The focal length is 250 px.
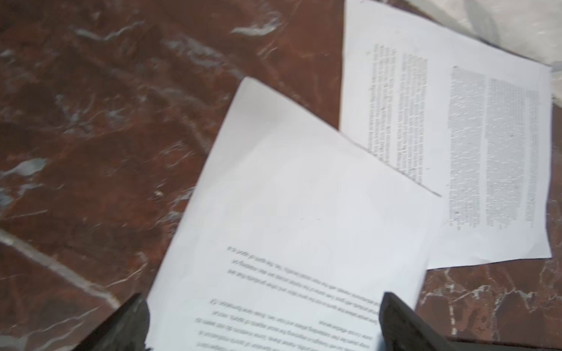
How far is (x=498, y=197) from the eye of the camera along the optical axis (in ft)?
0.913

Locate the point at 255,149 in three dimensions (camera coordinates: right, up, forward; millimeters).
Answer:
(-17, 16, 167)

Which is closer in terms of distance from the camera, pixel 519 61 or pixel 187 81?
pixel 187 81

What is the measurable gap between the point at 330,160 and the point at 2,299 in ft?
0.663

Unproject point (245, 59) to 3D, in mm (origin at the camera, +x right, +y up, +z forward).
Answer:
(-24, 73, 162)

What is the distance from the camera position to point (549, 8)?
0.250 meters

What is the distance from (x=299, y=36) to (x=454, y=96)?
0.546ft

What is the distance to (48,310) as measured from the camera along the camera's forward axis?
0.124 m

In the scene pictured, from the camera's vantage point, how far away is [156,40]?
0.139 meters

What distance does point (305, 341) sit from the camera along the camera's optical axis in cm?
18.8

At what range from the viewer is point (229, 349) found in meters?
0.165

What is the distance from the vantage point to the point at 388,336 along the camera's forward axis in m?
0.093

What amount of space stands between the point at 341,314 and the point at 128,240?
0.528 ft

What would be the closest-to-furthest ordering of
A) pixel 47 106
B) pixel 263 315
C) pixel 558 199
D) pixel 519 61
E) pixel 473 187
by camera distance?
pixel 47 106
pixel 263 315
pixel 473 187
pixel 519 61
pixel 558 199

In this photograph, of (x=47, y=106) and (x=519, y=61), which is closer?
(x=47, y=106)

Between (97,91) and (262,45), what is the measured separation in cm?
10.4

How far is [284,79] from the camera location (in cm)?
17.4

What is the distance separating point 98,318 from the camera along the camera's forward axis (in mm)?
133

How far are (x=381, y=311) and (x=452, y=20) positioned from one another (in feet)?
0.876

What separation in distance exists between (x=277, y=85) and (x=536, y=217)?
1.111ft

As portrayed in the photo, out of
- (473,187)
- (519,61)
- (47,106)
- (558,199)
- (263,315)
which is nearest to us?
(47,106)

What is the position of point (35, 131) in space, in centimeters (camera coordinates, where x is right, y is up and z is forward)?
(-12.6, 2.1, 11.8)

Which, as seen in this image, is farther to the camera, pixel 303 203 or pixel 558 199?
pixel 558 199
